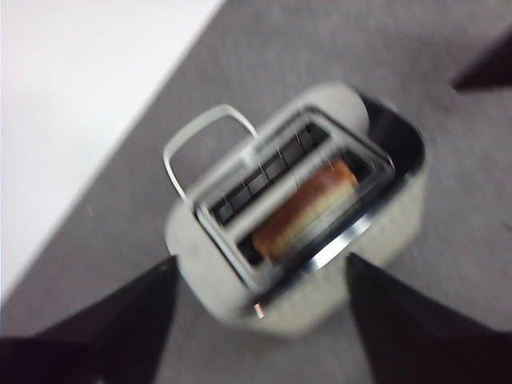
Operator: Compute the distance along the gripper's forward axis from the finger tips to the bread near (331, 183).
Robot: 20.3 centimetres
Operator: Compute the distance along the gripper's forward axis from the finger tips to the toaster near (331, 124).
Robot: 25.1 centimetres
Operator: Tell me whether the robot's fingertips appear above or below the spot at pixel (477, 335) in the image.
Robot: above
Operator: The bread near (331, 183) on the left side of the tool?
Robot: no
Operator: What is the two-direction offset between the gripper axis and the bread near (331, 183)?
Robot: 6.1 centimetres to the right / 3.6 centimetres down
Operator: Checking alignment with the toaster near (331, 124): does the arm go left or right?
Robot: right
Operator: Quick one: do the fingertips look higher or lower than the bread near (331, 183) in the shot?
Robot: lower
